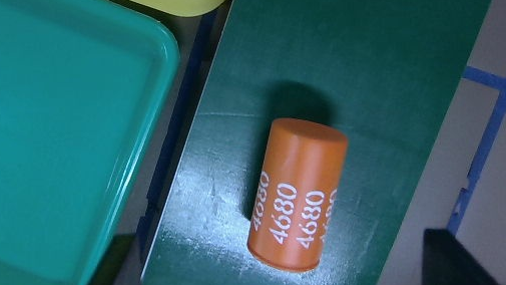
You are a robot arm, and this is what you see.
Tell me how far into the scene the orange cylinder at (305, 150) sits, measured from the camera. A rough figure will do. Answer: 26 centimetres
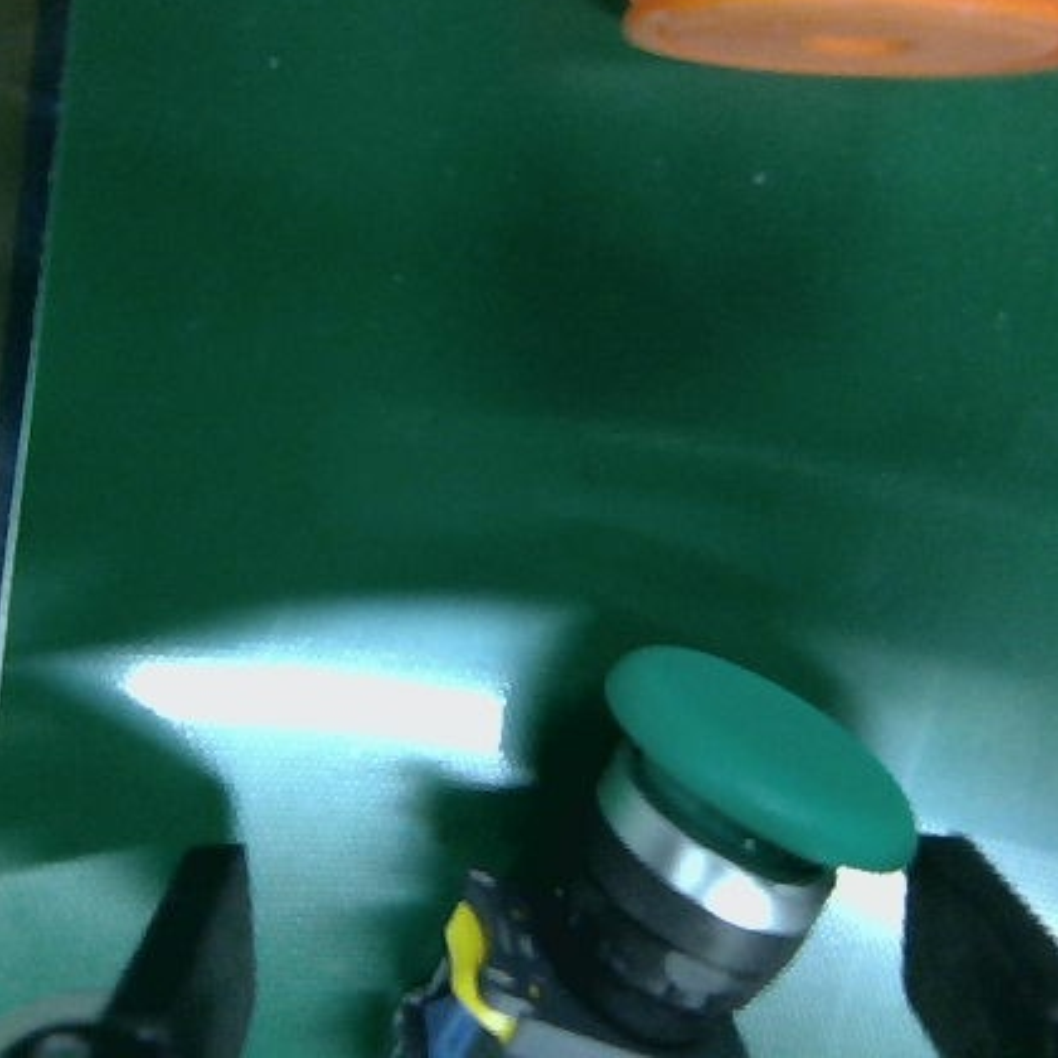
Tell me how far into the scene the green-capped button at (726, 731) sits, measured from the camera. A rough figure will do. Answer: 13 centimetres
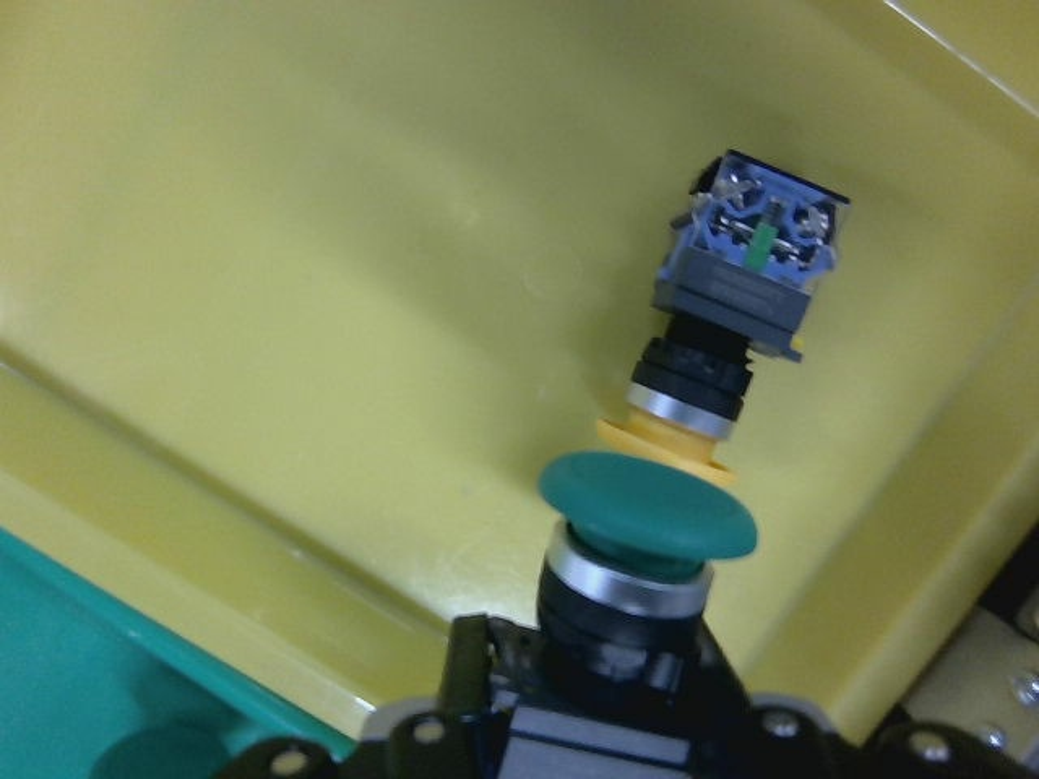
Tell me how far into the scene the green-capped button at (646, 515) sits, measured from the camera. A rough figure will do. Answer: 14 centimetres
